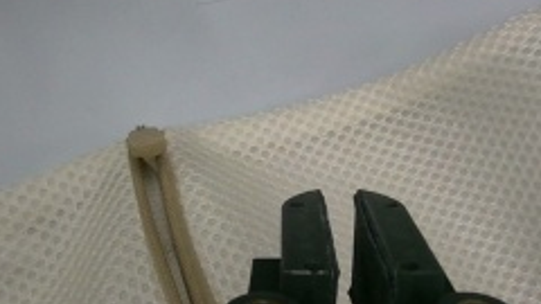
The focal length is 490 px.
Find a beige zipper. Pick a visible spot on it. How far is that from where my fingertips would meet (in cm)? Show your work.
Where the fingertips would meet: pixel (335, 228), depth ≈ 11.2 cm
Beige zipper: pixel (190, 296), depth ≈ 14.3 cm
Forward = object depth - fingertip depth = 14.3 - 11.2 = 3.1 cm
Right of the fingertips ≈ -4.0 cm
Down from the fingertips ≈ 2.2 cm
Total distance = √(forward² + right² + down²) = √(3.1² + (-4.0)² + 2.2²) = 5.5 cm
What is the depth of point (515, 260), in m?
0.157
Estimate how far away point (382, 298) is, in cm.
7.7
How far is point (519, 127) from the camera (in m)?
0.165
